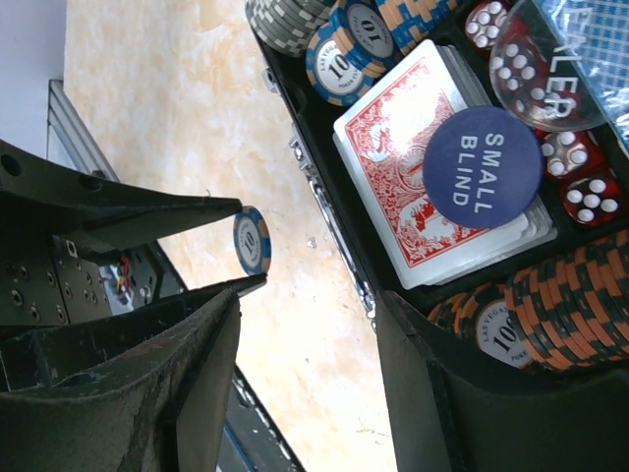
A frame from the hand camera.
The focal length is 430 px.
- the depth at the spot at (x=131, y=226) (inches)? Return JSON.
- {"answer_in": 7.7}
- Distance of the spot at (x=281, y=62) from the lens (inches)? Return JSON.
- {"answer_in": 8.8}
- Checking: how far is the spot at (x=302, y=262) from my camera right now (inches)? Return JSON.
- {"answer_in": 11.9}
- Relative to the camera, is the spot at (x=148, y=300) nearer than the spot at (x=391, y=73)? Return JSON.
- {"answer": false}
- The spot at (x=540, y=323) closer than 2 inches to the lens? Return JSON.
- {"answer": false}
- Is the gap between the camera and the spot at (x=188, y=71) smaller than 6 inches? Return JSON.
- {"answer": false}
